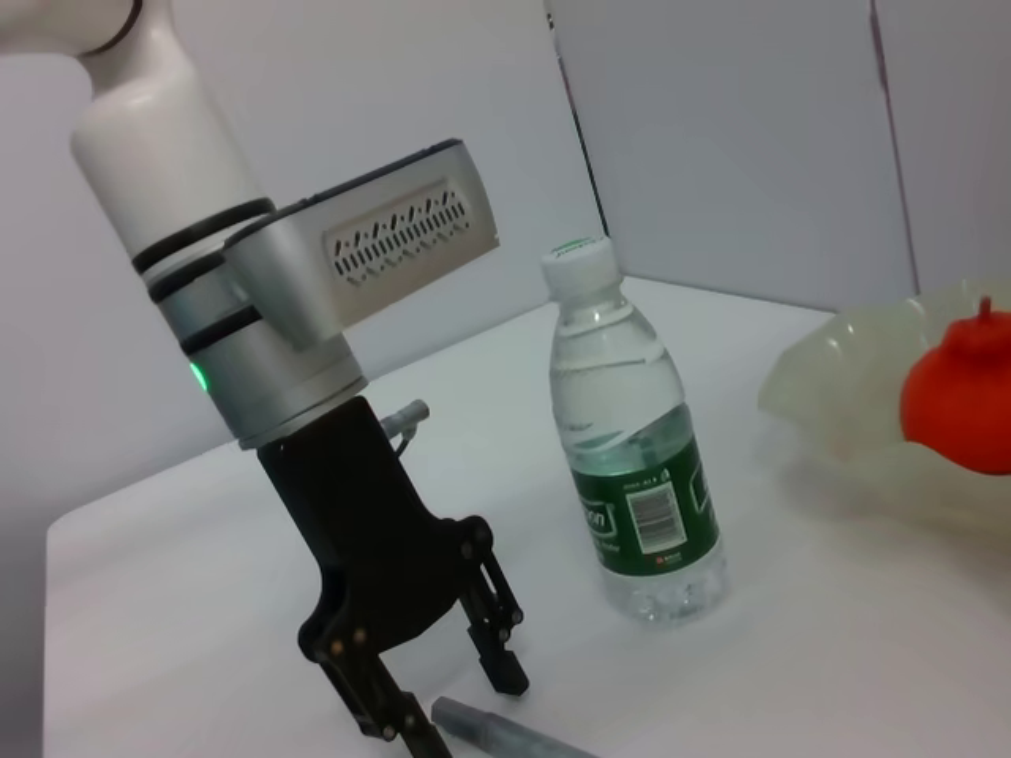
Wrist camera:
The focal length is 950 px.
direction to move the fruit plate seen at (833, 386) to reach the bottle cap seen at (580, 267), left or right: left
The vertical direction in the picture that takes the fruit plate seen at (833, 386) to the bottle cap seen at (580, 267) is up.
